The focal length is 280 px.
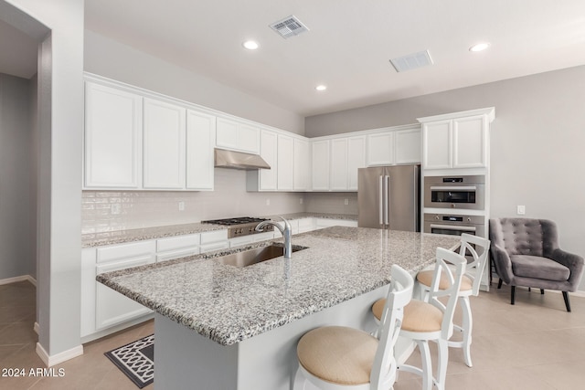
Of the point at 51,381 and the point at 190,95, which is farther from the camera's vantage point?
the point at 190,95

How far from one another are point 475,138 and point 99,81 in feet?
14.5

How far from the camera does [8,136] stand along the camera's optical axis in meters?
3.93

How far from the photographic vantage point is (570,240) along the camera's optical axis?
370cm

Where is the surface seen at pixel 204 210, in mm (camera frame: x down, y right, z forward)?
(223, -1265, 3973)

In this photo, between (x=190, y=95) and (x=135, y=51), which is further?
(x=190, y=95)

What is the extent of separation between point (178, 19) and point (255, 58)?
39.5 inches

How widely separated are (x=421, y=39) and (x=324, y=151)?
107 inches

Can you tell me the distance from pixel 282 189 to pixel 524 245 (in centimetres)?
361

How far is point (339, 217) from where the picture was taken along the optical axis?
16.3ft

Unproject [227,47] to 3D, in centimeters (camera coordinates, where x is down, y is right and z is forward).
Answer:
(-167, -74, 313)

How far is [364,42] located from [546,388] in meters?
3.35

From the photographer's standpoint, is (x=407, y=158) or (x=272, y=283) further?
(x=407, y=158)

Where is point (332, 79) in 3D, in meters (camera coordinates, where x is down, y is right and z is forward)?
(-1.68, 0.57, 4.00)

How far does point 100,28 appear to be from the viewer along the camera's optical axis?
282 centimetres

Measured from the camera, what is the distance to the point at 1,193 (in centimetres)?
388

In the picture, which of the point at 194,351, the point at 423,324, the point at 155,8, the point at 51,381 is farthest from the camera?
the point at 155,8

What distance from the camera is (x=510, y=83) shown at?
158 inches

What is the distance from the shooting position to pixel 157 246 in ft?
9.18

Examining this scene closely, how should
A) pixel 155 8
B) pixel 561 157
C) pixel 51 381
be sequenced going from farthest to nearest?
1. pixel 561 157
2. pixel 155 8
3. pixel 51 381

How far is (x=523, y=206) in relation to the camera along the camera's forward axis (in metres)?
3.97

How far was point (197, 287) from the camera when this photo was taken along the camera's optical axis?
3.89 feet

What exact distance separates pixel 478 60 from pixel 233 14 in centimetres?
299
